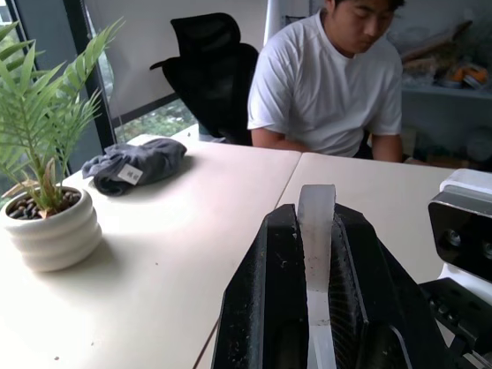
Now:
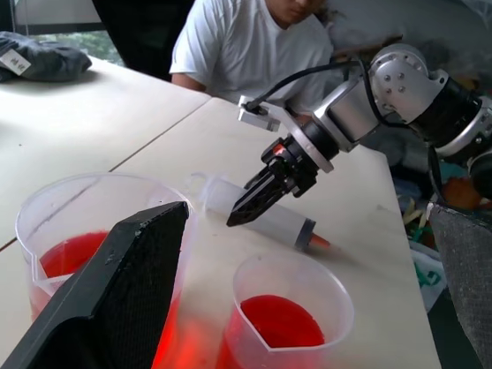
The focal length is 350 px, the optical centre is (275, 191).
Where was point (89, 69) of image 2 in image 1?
[185, 154]
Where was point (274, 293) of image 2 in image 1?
out of view
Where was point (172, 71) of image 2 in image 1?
[250, 127]
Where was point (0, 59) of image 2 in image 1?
[119, 175]
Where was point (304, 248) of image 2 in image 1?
hidden
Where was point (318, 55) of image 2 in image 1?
[390, 73]
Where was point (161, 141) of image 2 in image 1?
hidden
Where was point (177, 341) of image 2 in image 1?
out of view
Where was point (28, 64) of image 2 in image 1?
[141, 173]
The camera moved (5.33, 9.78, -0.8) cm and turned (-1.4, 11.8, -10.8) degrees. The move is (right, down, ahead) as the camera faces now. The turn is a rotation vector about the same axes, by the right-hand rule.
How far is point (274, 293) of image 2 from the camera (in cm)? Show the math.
In image 1: out of view, so can't triangulate
Depth ≈ 25.2 cm
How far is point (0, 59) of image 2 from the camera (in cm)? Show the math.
In image 1: (119, 175)
Lens distortion: too large to triangulate
Depth ≈ 49.4 cm
